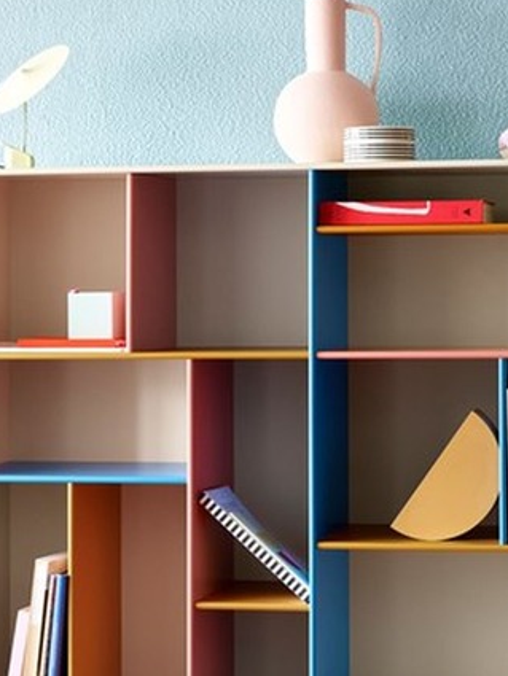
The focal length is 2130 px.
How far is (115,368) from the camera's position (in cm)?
566

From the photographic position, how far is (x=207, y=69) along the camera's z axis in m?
5.61

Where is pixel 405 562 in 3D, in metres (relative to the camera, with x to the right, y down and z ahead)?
(0.39, 0.57, 5.50)

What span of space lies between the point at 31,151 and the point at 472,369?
4.33 ft

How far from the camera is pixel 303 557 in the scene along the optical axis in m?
5.52

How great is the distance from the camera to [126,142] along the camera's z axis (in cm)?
566

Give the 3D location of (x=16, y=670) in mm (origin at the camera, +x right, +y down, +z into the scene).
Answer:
(-584, 819, 5266)

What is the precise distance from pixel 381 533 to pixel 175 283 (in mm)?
874

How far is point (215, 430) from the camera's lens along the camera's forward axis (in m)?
5.37

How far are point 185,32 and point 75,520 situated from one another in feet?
4.39

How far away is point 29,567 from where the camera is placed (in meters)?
5.73

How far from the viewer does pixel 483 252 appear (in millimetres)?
5405

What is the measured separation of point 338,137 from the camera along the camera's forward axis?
5169mm

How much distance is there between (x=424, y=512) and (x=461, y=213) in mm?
719

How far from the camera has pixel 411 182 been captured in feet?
17.9

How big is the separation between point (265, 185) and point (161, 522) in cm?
93

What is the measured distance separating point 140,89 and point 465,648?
1.68 meters

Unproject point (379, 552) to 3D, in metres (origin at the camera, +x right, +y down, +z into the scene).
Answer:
(0.32, 0.55, 5.52)
